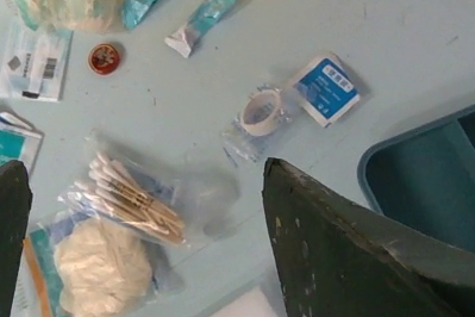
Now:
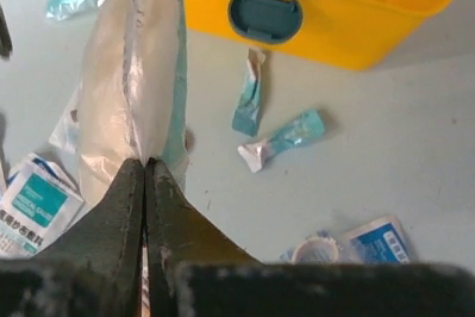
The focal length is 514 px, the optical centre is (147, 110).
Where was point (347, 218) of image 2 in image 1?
[285, 69]
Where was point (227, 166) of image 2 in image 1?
[161, 60]
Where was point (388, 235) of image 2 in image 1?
[327, 69]
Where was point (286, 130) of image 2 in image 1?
[203, 9]
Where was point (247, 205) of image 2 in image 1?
[189, 89]
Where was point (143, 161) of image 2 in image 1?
moved
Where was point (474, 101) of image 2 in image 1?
out of view
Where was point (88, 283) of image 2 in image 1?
on the gripper
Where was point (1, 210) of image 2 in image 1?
out of view
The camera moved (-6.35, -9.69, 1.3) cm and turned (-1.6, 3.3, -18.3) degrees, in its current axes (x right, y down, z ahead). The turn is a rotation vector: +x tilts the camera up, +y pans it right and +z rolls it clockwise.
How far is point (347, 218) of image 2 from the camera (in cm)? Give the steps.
Same point in image 1: (285, 69)
Lens distortion: small
Corrected for the turn = (285, 69) rotated by (1.6, -3.3, 18.3) degrees = (262, 96)
Shift in y = 96 − 218 = -122 px
Pixels from centre = 96 − 110 = -14 px
Depth = (focal length × move down − pixels from centre × move ahead) ÷ shift = (514 × (-9.69) − (-14) × 1.3) ÷ (-122) = (-4980.66 − (-18.2)) ÷ (-122) = -4962.46 ÷ (-122) = 40.7 cm
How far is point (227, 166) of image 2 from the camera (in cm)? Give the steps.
Same point in image 1: (161, 60)
Lens distortion: small
Corrected for the turn = (161, 60) rotated by (1.6, -3.3, 18.3) degrees = (149, 48)
Shift in y = 48 − 166 = -118 px
Pixels from centre = 48 − 110 = -62 px
Depth = (focal length × move down − pixels from centre × move ahead) ÷ shift = (514 × (-9.69) − (-62) × 1.3) ÷ (-118) = (-4980.66 − (-80.6)) ÷ (-118) = -4900.06 ÷ (-118) = 41.5 cm
